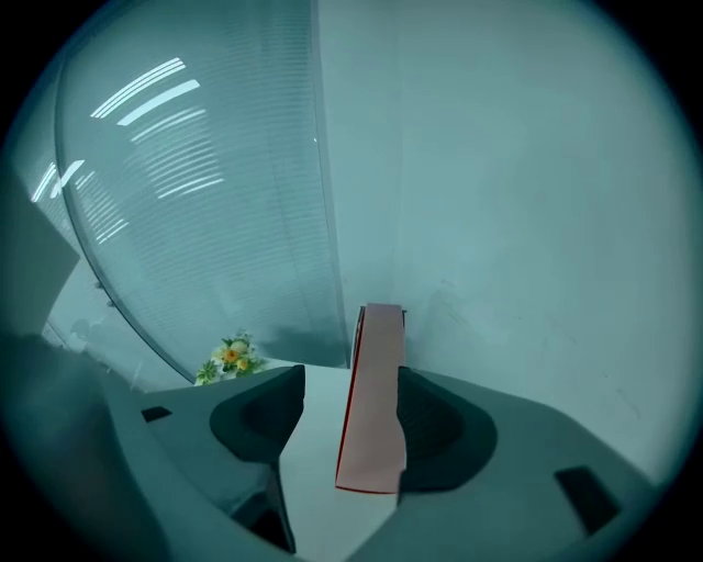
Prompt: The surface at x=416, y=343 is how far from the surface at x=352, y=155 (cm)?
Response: 82.9cm

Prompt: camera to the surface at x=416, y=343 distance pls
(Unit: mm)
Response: 732mm

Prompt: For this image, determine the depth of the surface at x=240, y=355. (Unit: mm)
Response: 437mm

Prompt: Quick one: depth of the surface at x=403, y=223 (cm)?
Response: 64.7cm

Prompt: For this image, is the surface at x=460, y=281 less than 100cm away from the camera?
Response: yes

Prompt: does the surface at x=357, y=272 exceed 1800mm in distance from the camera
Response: no

